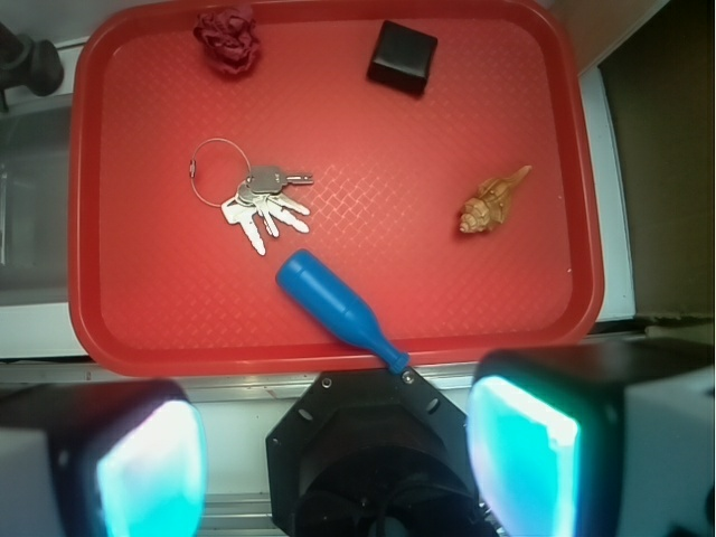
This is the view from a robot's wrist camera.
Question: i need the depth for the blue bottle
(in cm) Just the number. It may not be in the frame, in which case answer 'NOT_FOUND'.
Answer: 26.0

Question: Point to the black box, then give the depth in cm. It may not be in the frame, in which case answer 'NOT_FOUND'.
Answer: <403, 57>, 28.8 centimetres

